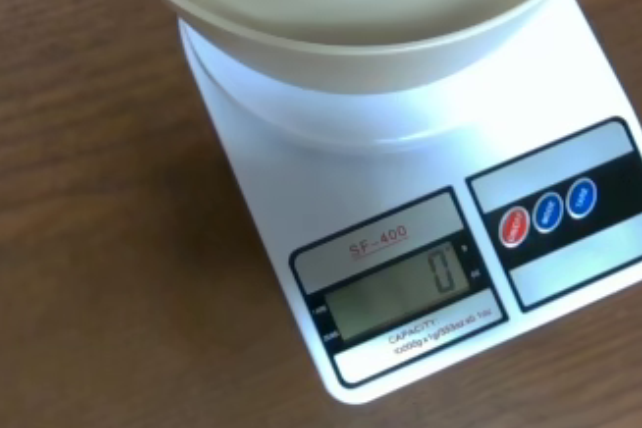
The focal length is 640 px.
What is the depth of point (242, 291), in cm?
25.5
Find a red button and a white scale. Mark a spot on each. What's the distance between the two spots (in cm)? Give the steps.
Red button: pixel (515, 224), depth ≈ 24.2 cm
White scale: pixel (464, 207), depth ≈ 24.1 cm
Difference across the image ≈ 2.1 cm
Depth difference = 24.2 - 24.1 = 0.1 cm
Distance = √(difference across the image² + depth difference²) = √(2.1² + 0.1²) = 2.1 cm
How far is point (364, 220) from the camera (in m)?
0.239
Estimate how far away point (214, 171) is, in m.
0.263
